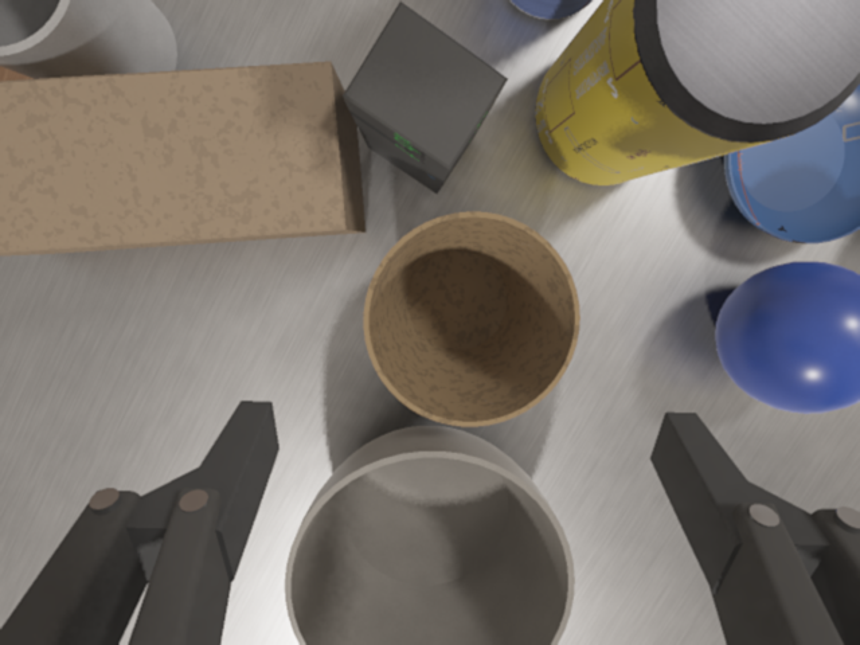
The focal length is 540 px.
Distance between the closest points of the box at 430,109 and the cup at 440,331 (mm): 12
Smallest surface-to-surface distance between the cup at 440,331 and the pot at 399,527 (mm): 11
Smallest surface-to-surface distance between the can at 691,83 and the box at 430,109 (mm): 28
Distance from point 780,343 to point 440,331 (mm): 143
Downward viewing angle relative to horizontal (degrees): 81
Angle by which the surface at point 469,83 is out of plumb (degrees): 90
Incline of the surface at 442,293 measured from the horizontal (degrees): 0
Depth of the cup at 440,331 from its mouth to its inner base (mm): 68
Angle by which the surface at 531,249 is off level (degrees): 82
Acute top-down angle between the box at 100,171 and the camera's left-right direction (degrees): 4
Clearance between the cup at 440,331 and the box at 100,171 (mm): 16
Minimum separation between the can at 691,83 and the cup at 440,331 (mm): 39
